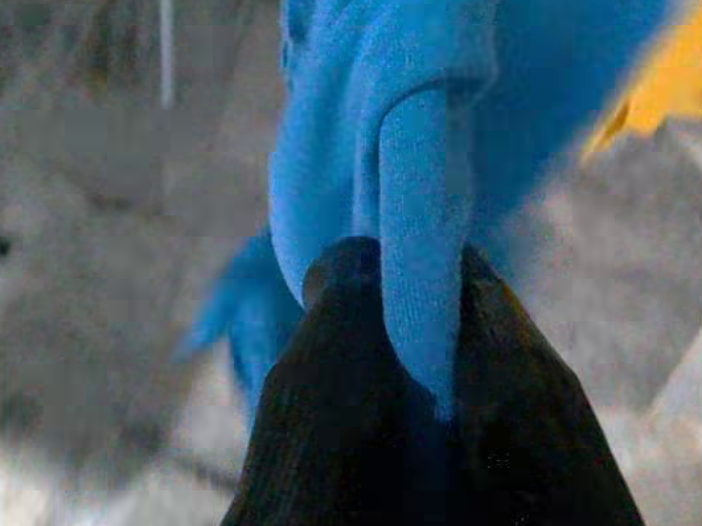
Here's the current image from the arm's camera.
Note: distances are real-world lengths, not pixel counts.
From the spot at pixel <694, 435> to the spot at pixel <477, 336> it is 74.9 centimetres.
The z-distance from the camera to the spot at pixel <694, 435> is 65.4 centimetres.
Seen from the camera, of the spot at pixel <477, 336> and the spot at pixel <94, 316> the further one is the spot at pixel <94, 316>.
In this photo, of the spot at pixel <73, 98> and the spot at pixel <678, 237>, the more distant one is the spot at pixel <73, 98>.
Relative to the camera, the spot at pixel <60, 221> sits at a depth of 82.5 centimetres.
